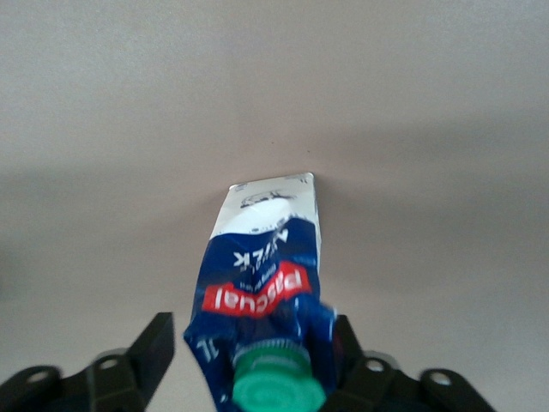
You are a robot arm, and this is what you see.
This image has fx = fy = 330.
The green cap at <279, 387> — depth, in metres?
0.119 metres.
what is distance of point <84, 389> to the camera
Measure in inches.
4.2 inches.
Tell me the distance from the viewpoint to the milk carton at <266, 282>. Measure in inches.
5.8 inches.
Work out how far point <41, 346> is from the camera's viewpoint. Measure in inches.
14.5 inches.
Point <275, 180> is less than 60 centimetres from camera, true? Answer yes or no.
Yes.
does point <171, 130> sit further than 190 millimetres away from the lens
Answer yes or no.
Yes.
